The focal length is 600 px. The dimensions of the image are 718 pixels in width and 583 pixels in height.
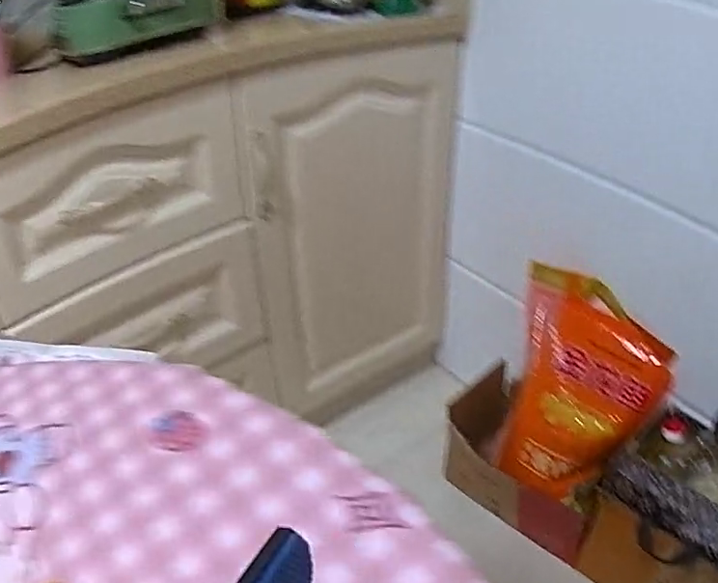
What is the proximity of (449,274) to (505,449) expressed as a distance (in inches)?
15.78

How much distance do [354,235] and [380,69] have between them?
29.1cm

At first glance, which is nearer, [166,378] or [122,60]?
[166,378]

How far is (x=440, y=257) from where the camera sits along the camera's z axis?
1.213 m

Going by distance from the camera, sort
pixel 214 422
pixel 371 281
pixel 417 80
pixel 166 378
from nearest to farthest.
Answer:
pixel 214 422, pixel 166 378, pixel 417 80, pixel 371 281

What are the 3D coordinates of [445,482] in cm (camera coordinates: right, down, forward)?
(16.2, 37.3, 111.7)

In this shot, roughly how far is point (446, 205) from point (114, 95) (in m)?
0.677

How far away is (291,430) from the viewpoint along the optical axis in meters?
0.306

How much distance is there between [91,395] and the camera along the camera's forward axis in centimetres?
34.1

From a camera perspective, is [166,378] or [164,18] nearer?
[166,378]

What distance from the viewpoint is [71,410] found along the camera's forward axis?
331 millimetres

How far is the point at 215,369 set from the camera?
986mm

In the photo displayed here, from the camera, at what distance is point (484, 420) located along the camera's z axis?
3.580 ft

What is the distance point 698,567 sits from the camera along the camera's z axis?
66.9 cm

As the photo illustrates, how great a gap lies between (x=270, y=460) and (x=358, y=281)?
0.824 m

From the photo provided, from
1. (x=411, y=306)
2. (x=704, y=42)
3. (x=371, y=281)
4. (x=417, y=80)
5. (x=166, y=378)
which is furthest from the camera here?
(x=411, y=306)

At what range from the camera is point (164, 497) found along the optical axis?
0.903 ft

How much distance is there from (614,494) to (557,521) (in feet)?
0.518

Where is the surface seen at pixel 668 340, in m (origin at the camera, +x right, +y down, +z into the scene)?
(0.472, 0.069, 0.823)

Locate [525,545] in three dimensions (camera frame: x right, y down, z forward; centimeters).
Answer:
(29.0, 46.3, 98.1)

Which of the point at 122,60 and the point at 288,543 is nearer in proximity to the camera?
the point at 288,543

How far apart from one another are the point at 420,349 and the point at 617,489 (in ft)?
2.050

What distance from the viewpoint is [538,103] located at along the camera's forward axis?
34.84 inches
